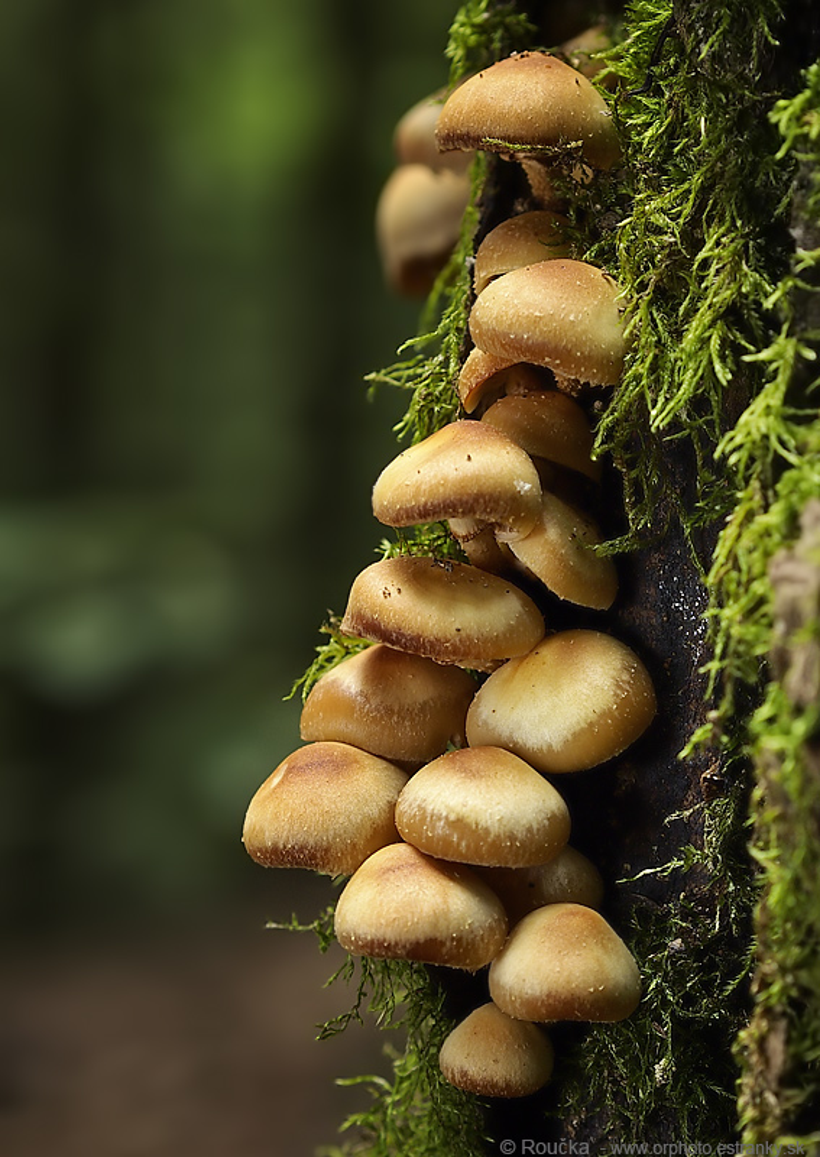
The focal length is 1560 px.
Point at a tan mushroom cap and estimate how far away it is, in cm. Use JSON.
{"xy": [443, 612], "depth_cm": 27.3}
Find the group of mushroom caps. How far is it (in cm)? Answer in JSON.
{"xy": [446, 624], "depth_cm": 27.2}
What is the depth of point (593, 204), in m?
0.293
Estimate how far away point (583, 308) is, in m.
0.269
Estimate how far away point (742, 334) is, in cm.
26.4
